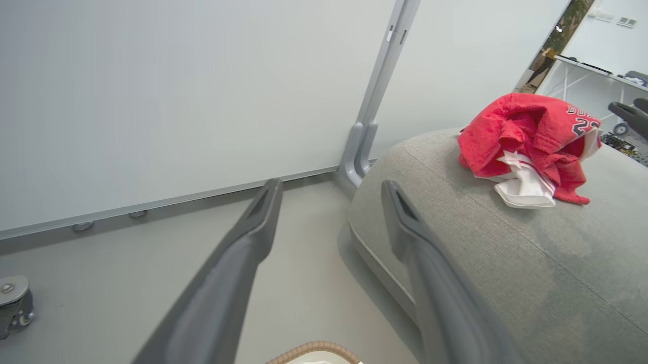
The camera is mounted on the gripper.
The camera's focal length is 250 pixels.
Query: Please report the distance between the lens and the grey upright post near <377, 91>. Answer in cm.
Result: Around 70.9cm.
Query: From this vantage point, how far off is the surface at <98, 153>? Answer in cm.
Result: Around 41.0cm.
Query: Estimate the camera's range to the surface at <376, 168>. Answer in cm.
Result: Around 50.0cm.
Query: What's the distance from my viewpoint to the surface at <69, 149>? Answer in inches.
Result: Around 15.0in.
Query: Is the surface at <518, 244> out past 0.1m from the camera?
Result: Yes.
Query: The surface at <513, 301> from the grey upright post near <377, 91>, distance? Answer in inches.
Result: Around 22.7in.
